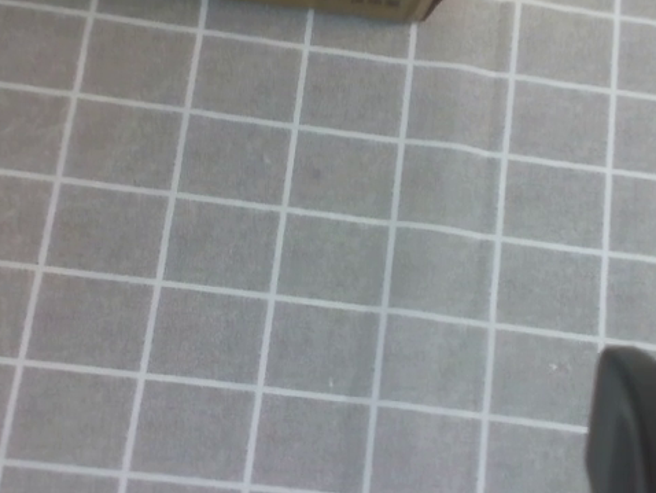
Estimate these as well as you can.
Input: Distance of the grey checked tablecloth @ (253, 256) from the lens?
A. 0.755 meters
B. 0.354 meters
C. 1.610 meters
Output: B
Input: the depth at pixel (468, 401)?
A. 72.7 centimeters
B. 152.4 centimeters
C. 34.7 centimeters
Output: C
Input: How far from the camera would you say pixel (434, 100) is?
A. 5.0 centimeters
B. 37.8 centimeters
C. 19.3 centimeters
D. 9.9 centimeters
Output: B
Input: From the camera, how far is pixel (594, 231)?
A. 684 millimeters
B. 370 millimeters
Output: B
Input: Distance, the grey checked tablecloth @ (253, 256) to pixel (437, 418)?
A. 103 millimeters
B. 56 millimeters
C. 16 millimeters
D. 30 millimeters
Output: A
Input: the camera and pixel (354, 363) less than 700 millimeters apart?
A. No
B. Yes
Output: B
